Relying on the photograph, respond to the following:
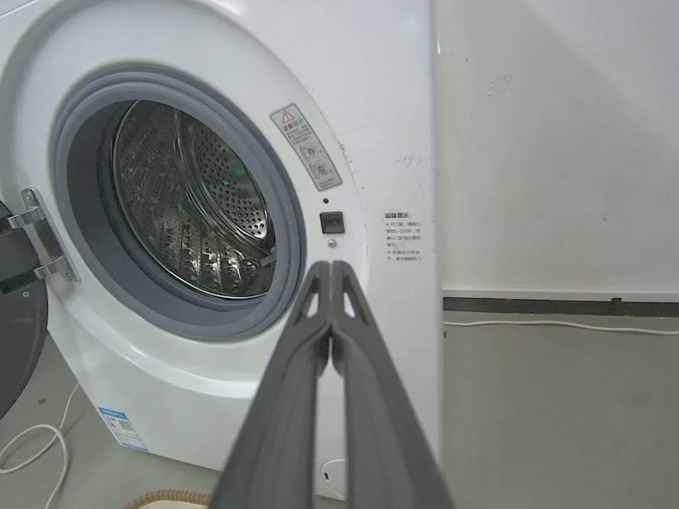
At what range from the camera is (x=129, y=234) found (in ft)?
1.684

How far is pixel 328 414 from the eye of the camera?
0.426 meters

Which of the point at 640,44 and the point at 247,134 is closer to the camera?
the point at 247,134

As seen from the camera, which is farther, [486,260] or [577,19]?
[486,260]

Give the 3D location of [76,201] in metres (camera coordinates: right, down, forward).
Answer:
(-0.339, -0.068, 0.425)

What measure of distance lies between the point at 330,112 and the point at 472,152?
59.1 cm

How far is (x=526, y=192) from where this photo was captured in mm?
770

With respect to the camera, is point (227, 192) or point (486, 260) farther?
point (486, 260)

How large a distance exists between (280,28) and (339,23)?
4.6cm

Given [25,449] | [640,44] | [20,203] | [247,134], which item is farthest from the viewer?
[25,449]

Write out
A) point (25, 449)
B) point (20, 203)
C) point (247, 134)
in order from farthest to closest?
point (25, 449), point (20, 203), point (247, 134)

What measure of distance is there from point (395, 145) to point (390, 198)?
42mm

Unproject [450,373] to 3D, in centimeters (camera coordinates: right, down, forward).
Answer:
(24.1, 25.8, 76.1)

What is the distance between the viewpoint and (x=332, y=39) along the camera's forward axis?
0.807 ft

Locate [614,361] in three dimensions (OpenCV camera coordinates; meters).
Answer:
(0.564, 0.219, 0.717)

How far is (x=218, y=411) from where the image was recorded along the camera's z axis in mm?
502

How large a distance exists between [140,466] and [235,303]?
43.2cm

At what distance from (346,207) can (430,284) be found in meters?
0.103

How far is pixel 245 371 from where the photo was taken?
0.471 meters

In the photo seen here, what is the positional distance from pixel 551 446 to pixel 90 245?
2.576 feet

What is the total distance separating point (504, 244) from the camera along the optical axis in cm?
83.3

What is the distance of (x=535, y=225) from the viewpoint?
79.5 cm

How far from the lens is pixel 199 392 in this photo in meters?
0.492
